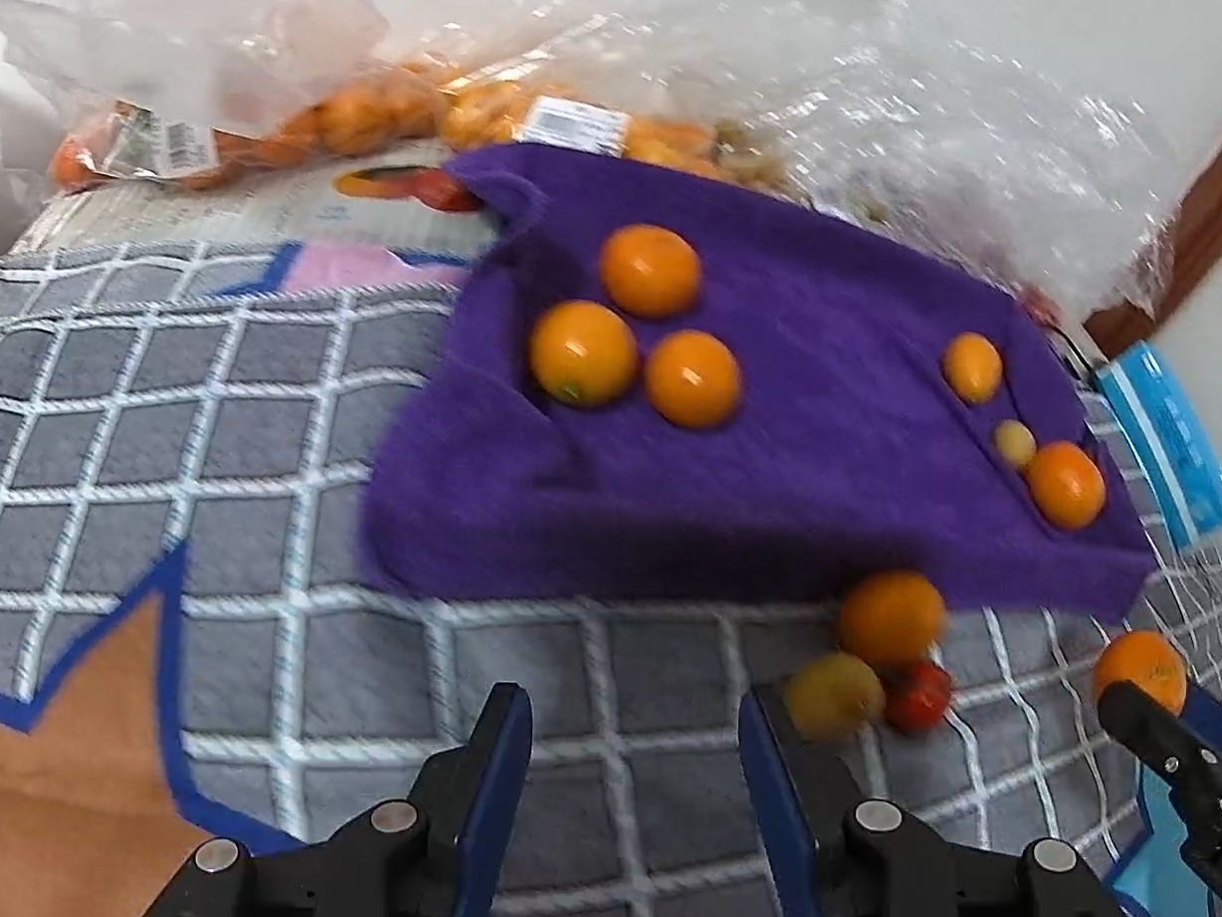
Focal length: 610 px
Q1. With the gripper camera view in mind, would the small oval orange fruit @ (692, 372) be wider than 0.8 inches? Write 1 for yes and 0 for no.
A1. 1

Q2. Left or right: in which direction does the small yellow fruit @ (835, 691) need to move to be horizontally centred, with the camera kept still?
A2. left

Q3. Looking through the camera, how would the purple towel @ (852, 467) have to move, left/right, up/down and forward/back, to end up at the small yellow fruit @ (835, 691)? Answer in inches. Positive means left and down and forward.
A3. (+1.2, +2.8, -2.9)

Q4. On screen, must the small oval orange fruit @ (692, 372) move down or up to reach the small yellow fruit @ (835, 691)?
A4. down

